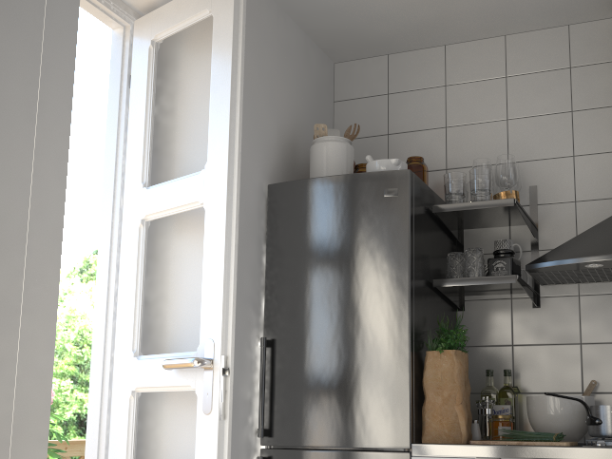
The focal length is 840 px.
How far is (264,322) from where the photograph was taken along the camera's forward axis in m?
3.12

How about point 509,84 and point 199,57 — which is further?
point 509,84

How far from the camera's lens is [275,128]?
3370mm

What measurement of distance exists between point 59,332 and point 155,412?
9452 millimetres

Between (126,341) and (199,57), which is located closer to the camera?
(126,341)

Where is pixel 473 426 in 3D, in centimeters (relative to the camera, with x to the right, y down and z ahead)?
(62, 73, 308)

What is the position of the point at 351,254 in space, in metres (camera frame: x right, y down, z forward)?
(0.16, 0.09, 3.01)

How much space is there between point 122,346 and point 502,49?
206 cm

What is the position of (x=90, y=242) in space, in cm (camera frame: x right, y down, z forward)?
(-307, 20, 1218)

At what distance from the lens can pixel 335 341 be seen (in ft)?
9.72

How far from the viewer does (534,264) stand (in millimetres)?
3031

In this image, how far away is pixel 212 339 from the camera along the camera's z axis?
2468 mm

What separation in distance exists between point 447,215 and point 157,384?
4.45ft

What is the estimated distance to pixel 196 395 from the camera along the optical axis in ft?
8.98

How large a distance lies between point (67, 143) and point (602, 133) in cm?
255

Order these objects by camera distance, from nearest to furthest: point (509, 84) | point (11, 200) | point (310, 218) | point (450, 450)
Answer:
1. point (11, 200)
2. point (450, 450)
3. point (310, 218)
4. point (509, 84)

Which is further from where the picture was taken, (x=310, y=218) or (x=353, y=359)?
(x=310, y=218)

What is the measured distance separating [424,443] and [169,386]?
0.88 meters

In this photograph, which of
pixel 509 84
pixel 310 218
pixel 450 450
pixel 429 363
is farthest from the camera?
pixel 509 84

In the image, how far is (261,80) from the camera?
3.30m

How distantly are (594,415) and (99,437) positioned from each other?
169cm

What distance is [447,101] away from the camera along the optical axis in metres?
3.72

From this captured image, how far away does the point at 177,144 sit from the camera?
2989 millimetres
